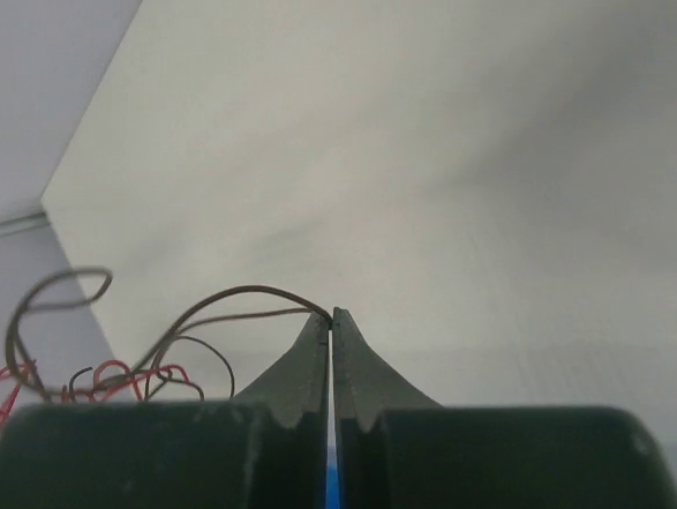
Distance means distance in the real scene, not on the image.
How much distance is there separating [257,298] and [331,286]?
96 millimetres

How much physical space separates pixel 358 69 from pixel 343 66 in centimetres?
1.1

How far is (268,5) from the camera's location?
0.281 m

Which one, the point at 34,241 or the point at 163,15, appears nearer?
the point at 163,15

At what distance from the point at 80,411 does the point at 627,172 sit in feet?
0.693

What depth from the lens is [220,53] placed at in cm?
32.3

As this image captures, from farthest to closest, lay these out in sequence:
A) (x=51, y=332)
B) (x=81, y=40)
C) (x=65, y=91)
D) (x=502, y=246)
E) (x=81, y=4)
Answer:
(x=51, y=332) → (x=65, y=91) → (x=81, y=40) → (x=81, y=4) → (x=502, y=246)

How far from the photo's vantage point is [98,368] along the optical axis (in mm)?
775

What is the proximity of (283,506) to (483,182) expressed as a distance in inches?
8.09

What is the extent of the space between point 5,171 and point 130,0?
1.134 ft

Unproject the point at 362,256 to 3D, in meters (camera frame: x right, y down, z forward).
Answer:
(0.016, 0.002, 0.298)

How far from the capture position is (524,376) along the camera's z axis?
0.812ft

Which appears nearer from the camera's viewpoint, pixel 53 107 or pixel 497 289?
pixel 497 289

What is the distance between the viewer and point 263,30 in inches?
11.41

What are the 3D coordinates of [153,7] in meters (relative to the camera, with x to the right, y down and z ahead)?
(-0.147, -0.196, 0.357)

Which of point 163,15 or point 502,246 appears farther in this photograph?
point 163,15

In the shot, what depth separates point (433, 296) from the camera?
0.270 m

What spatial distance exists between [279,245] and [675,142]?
25.2cm

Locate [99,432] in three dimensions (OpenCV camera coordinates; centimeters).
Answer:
(-1.7, 1.3, 3.2)

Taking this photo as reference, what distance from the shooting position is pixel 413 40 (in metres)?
0.227

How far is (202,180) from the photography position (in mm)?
391

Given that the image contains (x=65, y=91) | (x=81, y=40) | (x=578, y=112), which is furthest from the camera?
(x=65, y=91)

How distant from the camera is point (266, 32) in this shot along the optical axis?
28.9 cm
